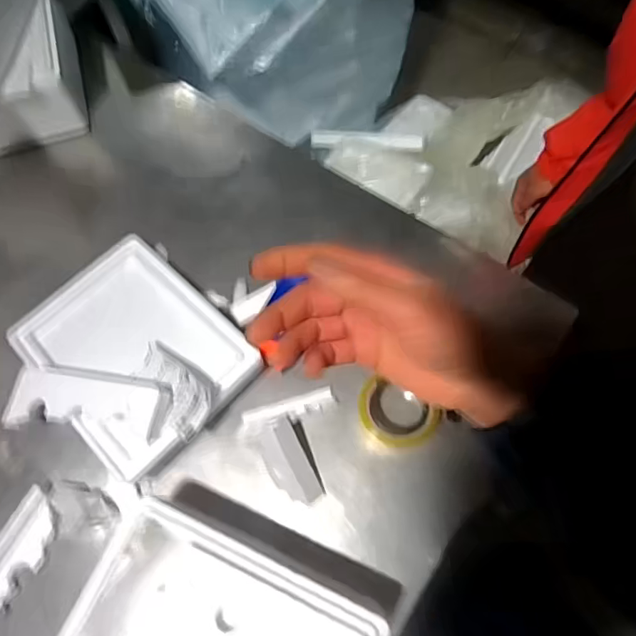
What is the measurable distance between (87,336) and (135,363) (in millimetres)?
85

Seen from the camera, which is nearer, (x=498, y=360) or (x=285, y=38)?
(x=498, y=360)

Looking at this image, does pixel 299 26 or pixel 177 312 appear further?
pixel 299 26

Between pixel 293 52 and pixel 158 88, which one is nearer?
pixel 158 88

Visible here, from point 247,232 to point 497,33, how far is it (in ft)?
4.953

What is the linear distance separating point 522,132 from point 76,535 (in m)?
1.153

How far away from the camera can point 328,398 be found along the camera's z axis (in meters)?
0.684

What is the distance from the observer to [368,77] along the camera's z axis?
4.133ft

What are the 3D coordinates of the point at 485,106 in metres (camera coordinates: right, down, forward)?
(0.404, -0.511, 1.226)

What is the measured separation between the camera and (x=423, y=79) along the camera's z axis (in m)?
1.887

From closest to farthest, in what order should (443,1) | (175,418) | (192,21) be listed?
(175,418), (192,21), (443,1)

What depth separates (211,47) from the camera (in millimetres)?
968

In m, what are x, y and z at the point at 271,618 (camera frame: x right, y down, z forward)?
(-0.046, 0.293, 0.494)

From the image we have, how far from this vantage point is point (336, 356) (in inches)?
12.88

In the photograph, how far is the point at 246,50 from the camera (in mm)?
970

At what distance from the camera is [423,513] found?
632mm

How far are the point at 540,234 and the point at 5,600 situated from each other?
33.81 inches

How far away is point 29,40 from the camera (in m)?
0.749

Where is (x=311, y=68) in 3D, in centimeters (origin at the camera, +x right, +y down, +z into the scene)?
(-1.5, -54.8, 111.1)

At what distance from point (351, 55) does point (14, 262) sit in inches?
34.16

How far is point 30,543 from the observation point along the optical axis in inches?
24.91

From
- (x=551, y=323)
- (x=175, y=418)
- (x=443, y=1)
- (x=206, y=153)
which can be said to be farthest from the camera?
(x=443, y=1)

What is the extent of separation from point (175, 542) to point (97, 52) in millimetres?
843
